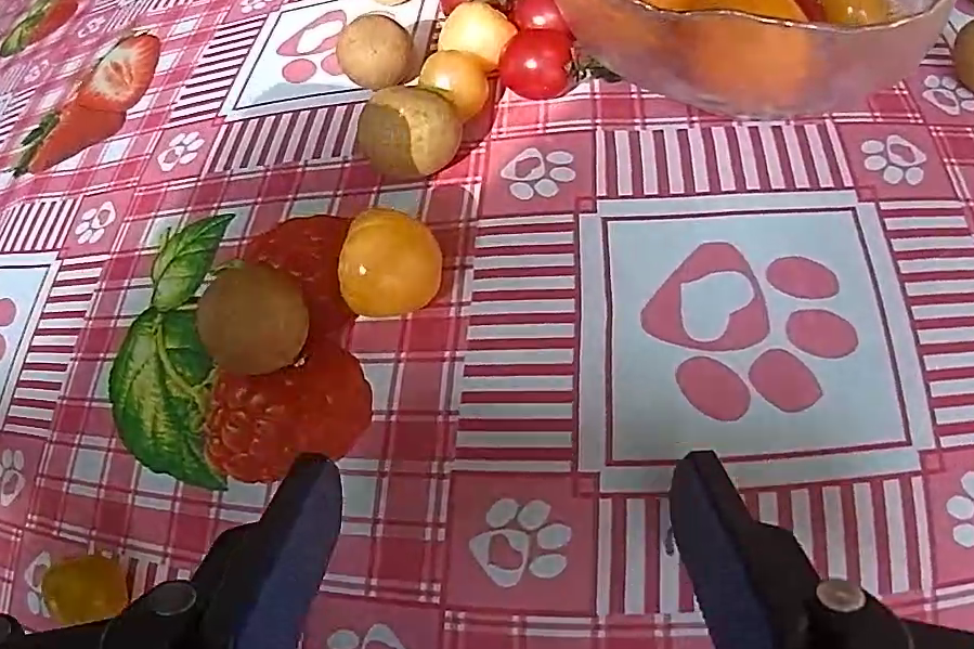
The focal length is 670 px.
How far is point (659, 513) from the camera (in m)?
0.12
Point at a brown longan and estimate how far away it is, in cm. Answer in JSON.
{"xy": [252, 319], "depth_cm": 14.2}
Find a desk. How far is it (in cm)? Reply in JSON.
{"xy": [749, 316], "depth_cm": 14.0}
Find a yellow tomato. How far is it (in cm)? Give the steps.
Location: (390, 263)
Edges: (390, 208), (390, 317)
Size in the image = 317 - 208 = 109 px
Physical size ≈ 2.4 cm
Depth = focal length × physical size / size in the image = 670 × 2.4 / 109 = 14.8 cm
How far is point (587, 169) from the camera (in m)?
0.17
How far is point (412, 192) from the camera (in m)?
0.18
